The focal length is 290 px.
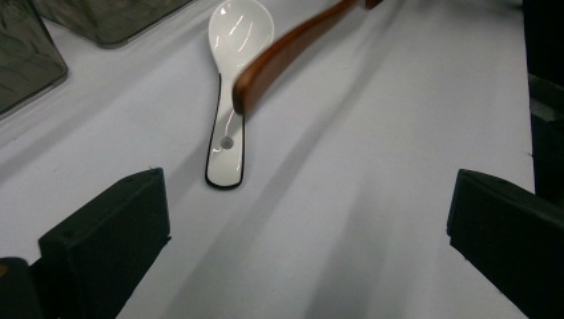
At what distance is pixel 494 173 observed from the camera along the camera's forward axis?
0.165 metres

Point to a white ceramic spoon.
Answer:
(229, 80)

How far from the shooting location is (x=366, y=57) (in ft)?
0.704

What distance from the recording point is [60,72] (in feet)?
0.516

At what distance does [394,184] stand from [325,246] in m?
0.053

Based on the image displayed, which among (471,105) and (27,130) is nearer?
(27,130)

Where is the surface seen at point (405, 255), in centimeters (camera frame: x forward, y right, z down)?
(12.9, 5.5, 4.3)

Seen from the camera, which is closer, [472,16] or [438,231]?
[438,231]

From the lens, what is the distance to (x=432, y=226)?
139 mm

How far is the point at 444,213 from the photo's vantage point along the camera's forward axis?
0.144 meters

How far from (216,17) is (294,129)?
0.092m

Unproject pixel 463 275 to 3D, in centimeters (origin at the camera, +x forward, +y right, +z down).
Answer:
(12.7, 8.0, 5.2)

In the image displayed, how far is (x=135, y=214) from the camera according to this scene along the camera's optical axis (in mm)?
69

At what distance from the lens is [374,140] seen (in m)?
0.167

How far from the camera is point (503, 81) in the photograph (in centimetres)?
22.1

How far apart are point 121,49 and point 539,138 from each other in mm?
364

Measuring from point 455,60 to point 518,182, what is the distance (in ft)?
0.374
